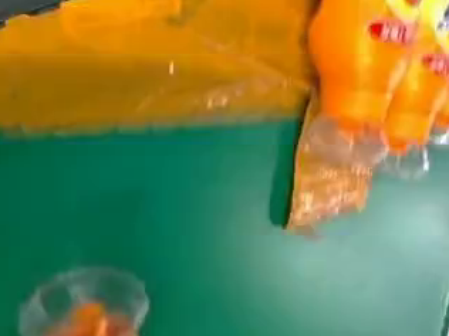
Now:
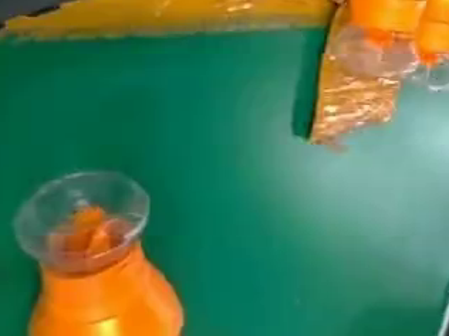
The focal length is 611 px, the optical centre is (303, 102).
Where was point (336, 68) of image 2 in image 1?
[310, 158]
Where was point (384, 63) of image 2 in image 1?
[355, 152]
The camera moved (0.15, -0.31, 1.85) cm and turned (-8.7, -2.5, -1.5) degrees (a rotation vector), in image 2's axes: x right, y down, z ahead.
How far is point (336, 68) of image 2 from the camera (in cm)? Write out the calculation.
In image 1: (310, 158)
Lens distortion: small
With the camera's turn undone = (310, 158) rotated by (8.7, 2.5, 1.5) degrees = (336, 66)
Parallax in y = 66 - 68 = -2 px, too small to triangulate
Estimated depth: about 45.6 cm
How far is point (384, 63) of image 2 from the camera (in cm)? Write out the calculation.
In image 1: (355, 152)
Lens distortion: small
With the camera's turn undone = (355, 152) rotated by (8.7, 2.5, 1.5) degrees = (382, 61)
Parallax in x = 382 - 384 = -2 px, too small to triangulate
Estimated depth: about 42.6 cm
